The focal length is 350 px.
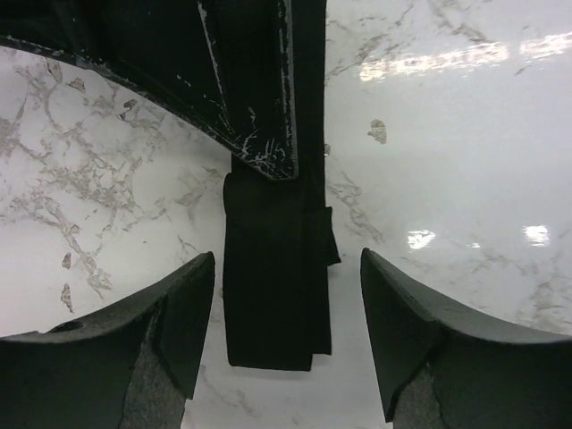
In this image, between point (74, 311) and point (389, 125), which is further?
point (74, 311)

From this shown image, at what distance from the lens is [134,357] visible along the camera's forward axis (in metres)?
0.073

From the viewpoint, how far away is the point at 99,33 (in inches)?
4.06

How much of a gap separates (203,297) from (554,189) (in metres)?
0.151

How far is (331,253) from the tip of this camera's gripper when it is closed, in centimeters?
2.3

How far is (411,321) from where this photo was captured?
0.088m

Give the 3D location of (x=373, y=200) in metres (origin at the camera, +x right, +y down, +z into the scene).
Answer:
(0.037, -0.007, 0.159)

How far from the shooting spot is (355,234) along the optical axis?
0.162 metres

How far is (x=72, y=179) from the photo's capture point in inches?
7.14

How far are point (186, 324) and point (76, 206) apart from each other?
117mm

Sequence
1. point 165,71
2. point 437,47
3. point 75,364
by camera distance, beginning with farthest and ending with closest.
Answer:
point 437,47 > point 165,71 > point 75,364

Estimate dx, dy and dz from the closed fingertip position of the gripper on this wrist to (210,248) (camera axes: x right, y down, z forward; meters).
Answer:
(-0.038, -0.002, 0.024)

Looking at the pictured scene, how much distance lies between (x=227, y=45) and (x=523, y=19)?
0.401ft

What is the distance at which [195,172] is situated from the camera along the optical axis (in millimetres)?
171

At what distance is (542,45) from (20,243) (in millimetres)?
271

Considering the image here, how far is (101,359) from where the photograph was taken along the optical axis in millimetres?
60

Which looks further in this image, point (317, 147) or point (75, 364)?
point (317, 147)

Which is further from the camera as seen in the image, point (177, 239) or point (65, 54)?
point (177, 239)

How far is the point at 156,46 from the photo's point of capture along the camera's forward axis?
0.110 m

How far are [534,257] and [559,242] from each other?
1.2 cm

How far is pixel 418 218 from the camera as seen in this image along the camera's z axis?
0.514 feet

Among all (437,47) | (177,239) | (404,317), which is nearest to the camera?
(404,317)

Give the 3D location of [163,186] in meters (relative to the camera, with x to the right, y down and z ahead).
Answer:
(-0.064, -0.015, 0.174)

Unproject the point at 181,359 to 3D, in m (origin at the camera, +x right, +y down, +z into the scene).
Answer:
(-0.032, 0.043, 0.103)

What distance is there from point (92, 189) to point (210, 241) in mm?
69

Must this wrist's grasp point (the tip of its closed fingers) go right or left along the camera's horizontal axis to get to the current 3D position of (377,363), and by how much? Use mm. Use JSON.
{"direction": "right", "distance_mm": 32}

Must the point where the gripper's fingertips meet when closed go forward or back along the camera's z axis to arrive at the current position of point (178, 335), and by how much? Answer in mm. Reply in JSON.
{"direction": "back", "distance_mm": 49}
